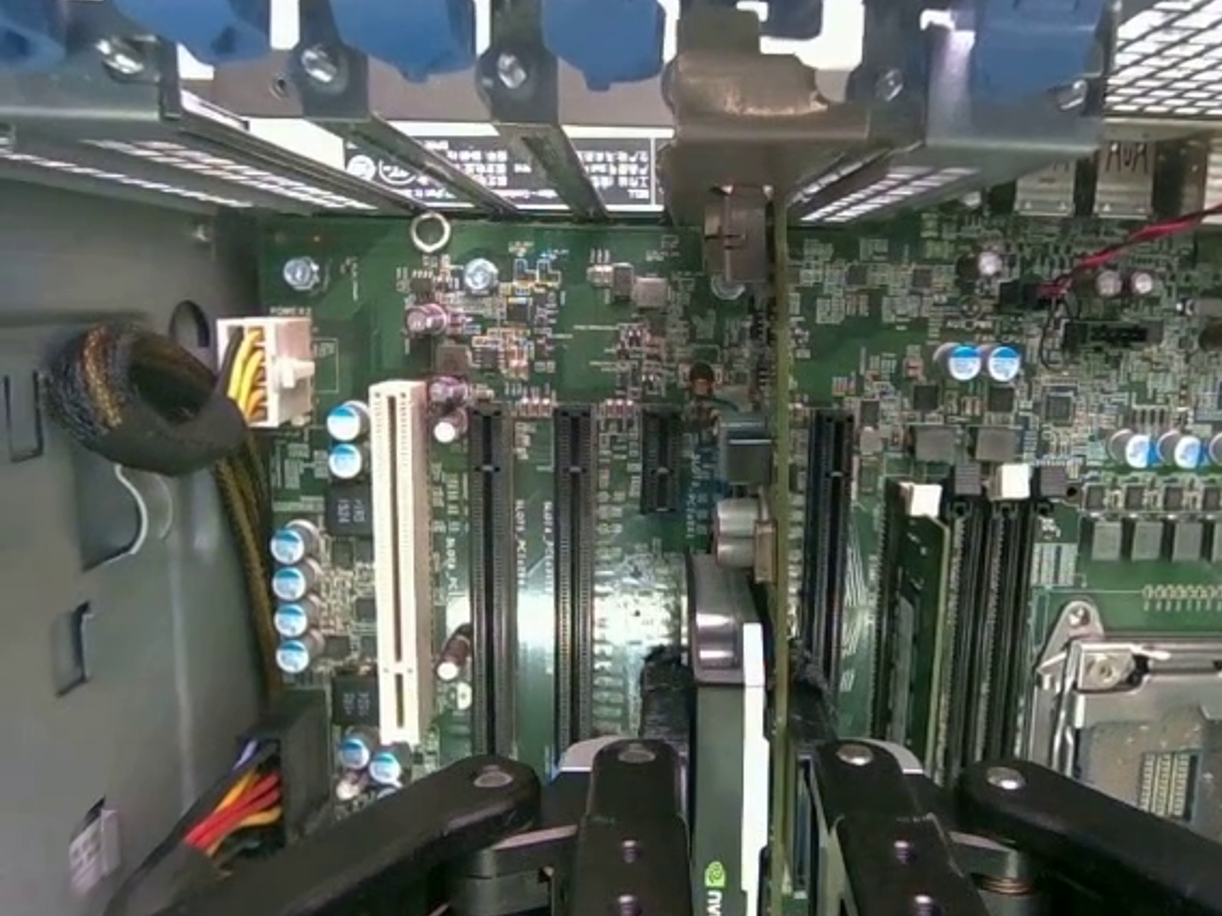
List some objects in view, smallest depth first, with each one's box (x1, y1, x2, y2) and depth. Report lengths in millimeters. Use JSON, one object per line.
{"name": "black sleeved cable", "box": [47, 323, 248, 476], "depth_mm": 142}
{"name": "white power connector", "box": [216, 317, 315, 429], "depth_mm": 184}
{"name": "red wire", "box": [185, 774, 280, 851], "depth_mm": 187}
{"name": "white PCI slot", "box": [369, 381, 433, 746], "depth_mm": 191}
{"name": "black PCIe slot", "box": [802, 410, 853, 690], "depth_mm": 204}
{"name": "black PCIe slot", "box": [640, 407, 681, 513], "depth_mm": 204}
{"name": "black PCIe slot", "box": [554, 405, 597, 750], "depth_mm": 204}
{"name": "black PCIe slot", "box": [468, 403, 515, 754], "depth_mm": 205}
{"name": "black PCIe slot", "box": [944, 500, 991, 774], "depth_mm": 208}
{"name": "black PCIe slot", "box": [983, 500, 1037, 759], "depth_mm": 209}

